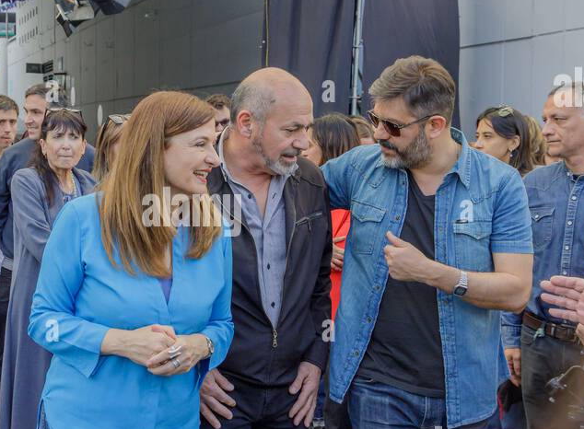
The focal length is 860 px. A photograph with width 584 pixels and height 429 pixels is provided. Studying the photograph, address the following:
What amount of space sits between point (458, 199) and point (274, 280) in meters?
0.73

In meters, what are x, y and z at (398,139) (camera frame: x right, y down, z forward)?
(0.38, -0.27, 3.21)

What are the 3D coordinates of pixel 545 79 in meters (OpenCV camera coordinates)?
(2.55, -1.36, 9.14)

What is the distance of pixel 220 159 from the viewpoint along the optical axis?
10.5 ft

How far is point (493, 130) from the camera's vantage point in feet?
18.1

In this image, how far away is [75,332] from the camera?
2.50 m

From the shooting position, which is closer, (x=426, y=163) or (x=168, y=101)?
(x=168, y=101)

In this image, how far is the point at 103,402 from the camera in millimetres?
2522

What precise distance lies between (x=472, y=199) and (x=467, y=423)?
2.64 ft

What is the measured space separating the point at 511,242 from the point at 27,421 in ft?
8.55

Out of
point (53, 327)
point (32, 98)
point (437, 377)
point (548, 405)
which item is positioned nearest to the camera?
point (53, 327)

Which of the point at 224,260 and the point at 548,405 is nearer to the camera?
the point at 224,260

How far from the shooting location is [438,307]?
10.4ft

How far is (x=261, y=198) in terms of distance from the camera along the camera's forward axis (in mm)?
3251

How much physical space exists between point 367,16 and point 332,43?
46 centimetres

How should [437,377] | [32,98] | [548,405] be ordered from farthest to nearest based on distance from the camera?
[32,98], [548,405], [437,377]

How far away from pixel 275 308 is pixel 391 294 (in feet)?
1.41

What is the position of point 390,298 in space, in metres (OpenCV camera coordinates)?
(0.36, 0.31, 3.22)

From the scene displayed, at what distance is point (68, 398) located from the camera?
8.40 ft

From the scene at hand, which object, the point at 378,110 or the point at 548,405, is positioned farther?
the point at 548,405

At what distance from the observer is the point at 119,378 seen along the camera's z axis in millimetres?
2541

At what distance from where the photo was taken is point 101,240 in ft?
8.56

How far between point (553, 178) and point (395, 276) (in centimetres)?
192
